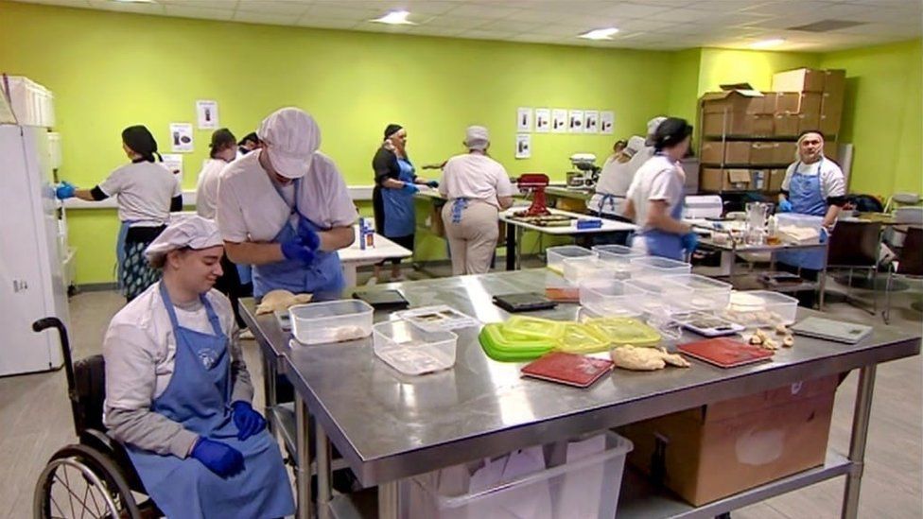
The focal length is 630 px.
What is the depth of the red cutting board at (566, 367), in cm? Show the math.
Edge pixels: (521, 373), (613, 363)
Actual span ≈ 21.8 cm
Apparent span = √((613 − 521)² + (373 − 363)²) = 93 px
Depth = focal length × actual span ÷ apparent span = 630 × 21.8 ÷ 93 = 147.7 cm
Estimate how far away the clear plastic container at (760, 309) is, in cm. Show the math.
Edge pixels: (722, 312), (797, 312)
Actual span ≈ 22.9 cm
Apparent span = 797 − 722 = 75 px
Depth = focal length × actual span ÷ apparent span = 630 × 22.9 ÷ 75 = 192.4 cm
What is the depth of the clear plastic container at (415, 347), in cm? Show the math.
Edge pixels: (372, 341), (456, 351)
Actual span ≈ 21.6 cm
Apparent span = √((456 − 372)² + (351 − 341)²) = 85 px
Depth = focal length × actual span ÷ apparent span = 630 × 21.6 ÷ 85 = 160.1 cm
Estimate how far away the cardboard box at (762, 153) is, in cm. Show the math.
Edge pixels: (749, 151), (775, 151)
Actual span ≈ 31.0 cm
Apparent span = 775 − 749 = 26 px
Depth = focal length × actual span ÷ apparent span = 630 × 31.0 ÷ 26 = 751.2 cm
